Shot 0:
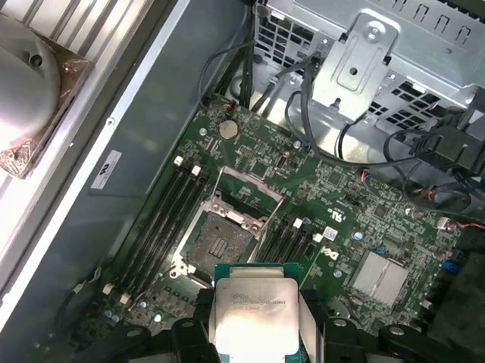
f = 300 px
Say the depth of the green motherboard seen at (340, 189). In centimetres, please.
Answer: around 31.5 cm
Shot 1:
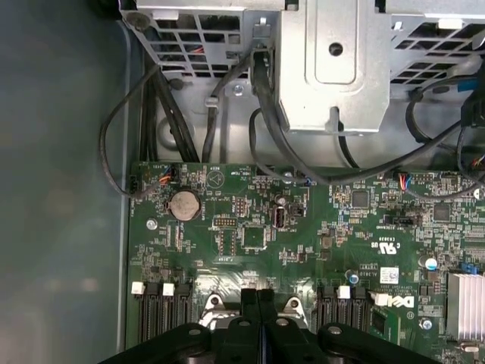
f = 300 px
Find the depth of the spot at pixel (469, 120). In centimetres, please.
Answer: around 16.1 cm
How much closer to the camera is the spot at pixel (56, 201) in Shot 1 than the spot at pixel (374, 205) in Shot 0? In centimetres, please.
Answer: 18.0 cm
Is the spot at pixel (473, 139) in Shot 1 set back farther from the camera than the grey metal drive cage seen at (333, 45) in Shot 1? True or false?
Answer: true
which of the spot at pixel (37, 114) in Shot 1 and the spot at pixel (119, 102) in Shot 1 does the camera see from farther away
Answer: the spot at pixel (119, 102) in Shot 1
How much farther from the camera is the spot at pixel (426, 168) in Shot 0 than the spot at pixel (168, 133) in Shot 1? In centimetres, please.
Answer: 8.9 cm
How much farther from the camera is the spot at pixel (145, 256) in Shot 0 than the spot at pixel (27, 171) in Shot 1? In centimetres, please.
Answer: 20.0 cm
